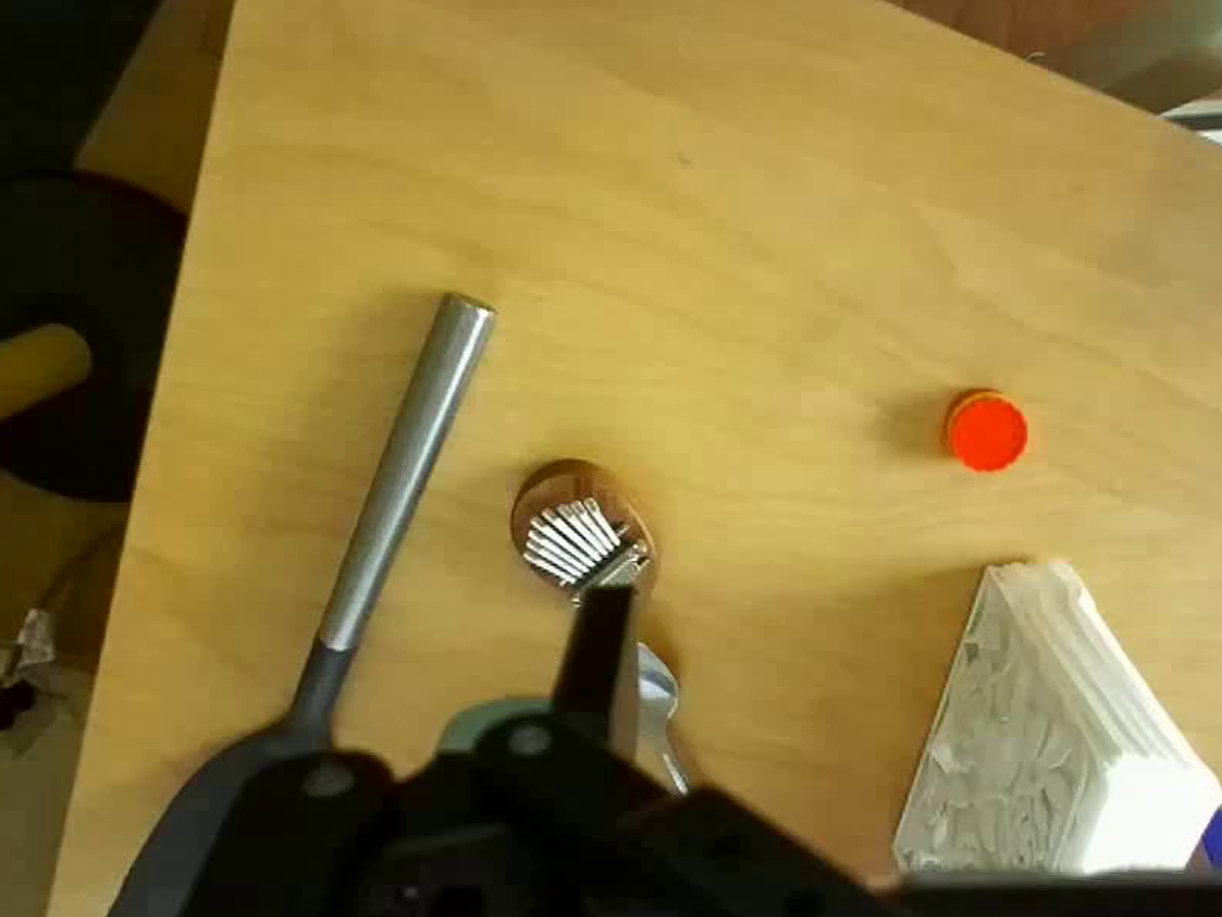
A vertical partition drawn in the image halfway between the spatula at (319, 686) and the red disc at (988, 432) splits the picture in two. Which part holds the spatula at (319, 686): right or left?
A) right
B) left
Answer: B)
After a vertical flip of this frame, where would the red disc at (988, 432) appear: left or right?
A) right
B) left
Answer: A)
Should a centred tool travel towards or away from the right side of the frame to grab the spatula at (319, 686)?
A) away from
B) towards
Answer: A)
